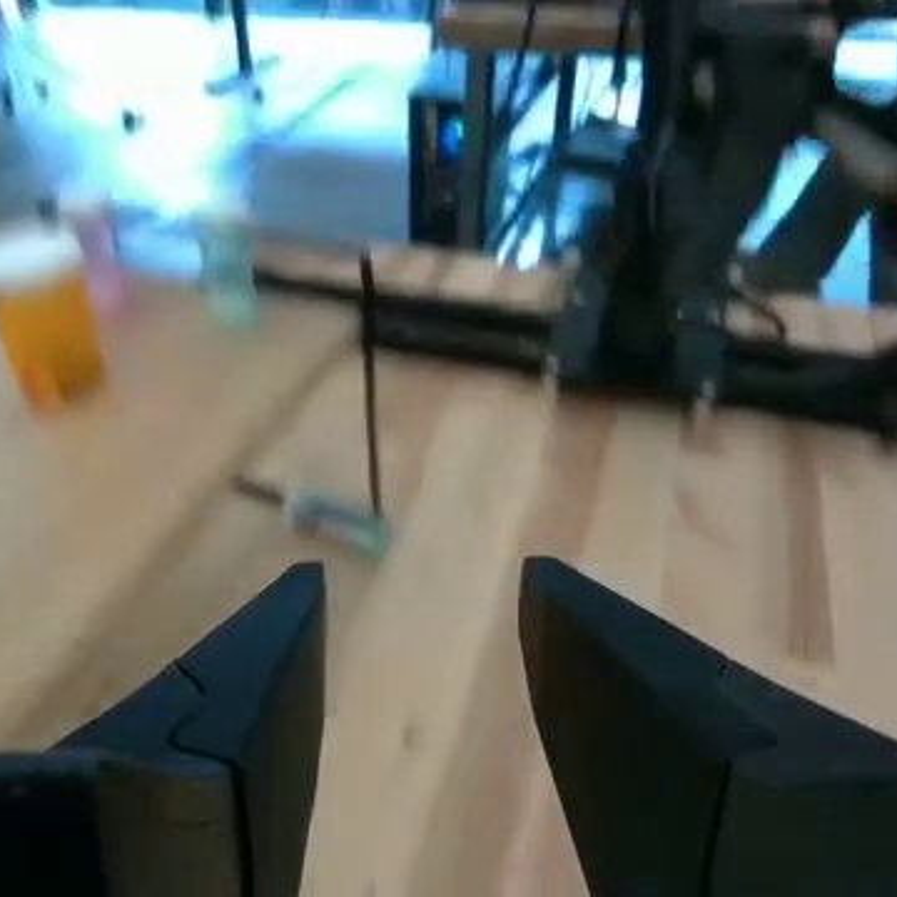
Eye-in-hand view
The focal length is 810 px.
How far off are the gripper fingertips from the small pink bottle @ [85, 208]? Report lengths in metres.

0.366

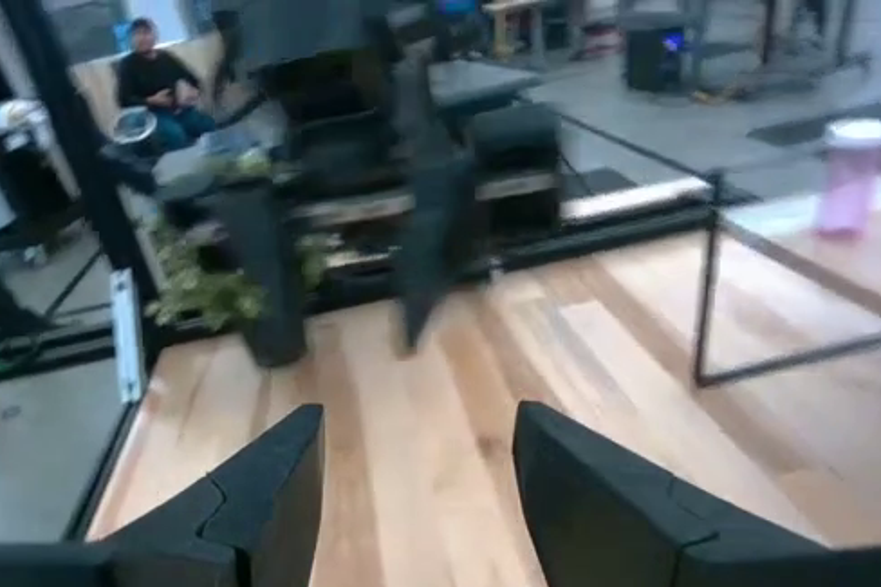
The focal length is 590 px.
How far off are the gripper fingertips from the white cap @ [851, 134]? Report lengths in metres.

0.365

